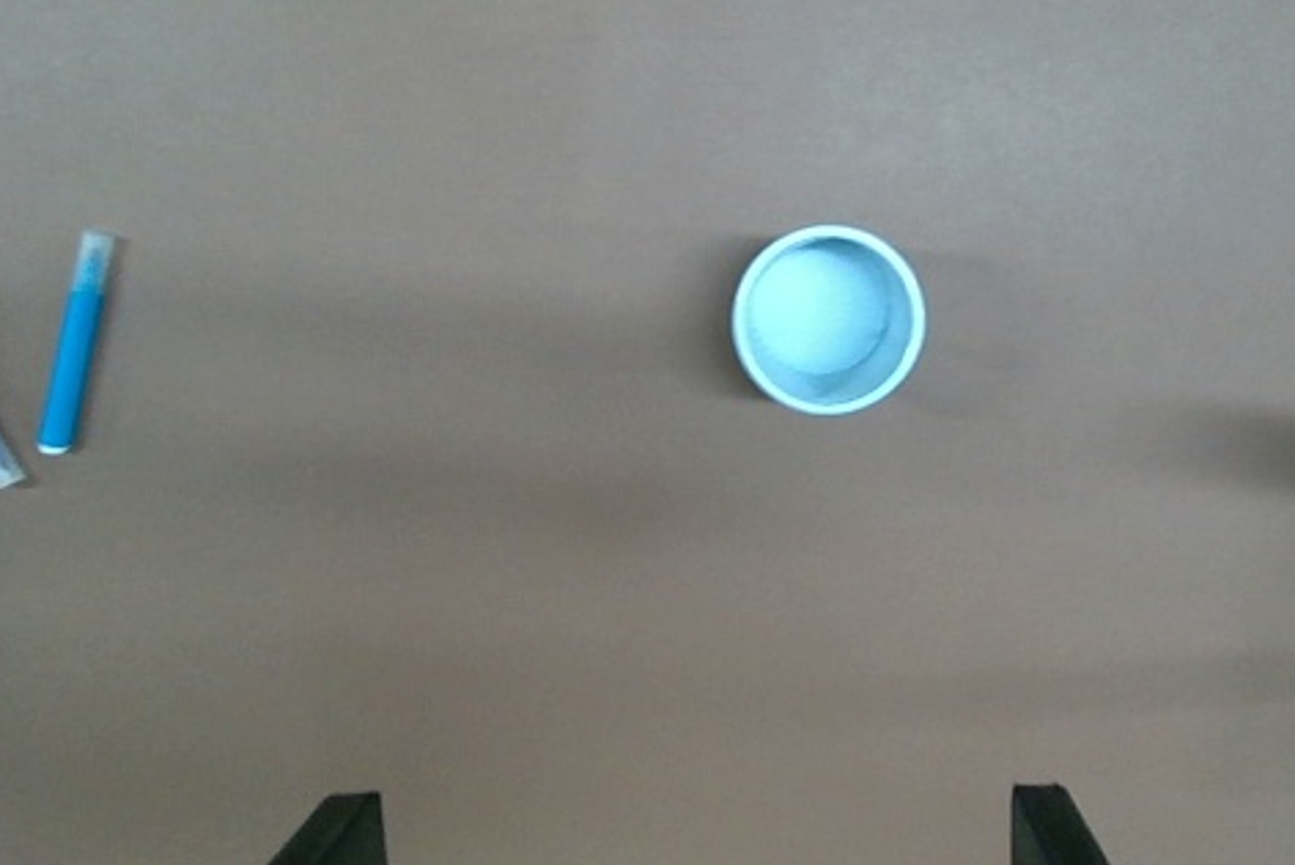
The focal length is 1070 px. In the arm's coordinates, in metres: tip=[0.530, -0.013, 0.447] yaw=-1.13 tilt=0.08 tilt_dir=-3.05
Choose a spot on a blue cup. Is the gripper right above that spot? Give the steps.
Blue cup: pixel (829, 319)
Going straight down, the gripper lands at: (764, 372)
Error right in the picture ~ 0.037 m
Error up in the picture ~ 0.030 m
Picture right, in the arm's axes = (cos(yaw), sin(yaw)) = (cos(-1.13), sin(-1.13)) = (0.427, -0.904)
Picture up, in the arm's axes = (-sin(yaw), cos(yaw)) = (0.904, 0.427)
Move = error right * picture right + error up * picture up = 0.037 * (0.427, -0.904) + 0.030 * (0.904, 0.427) = (0.043, -0.021) m
Target = tip + move = (0.530, -0.013) + (0.043, -0.021) = (0.573, -0.034) m
Length of the move = sqrt(0.043**2 + (-0.021)**2) = 0.048 m
Lined up (within 0.02 m)? 0.048 >= 0.02, so no
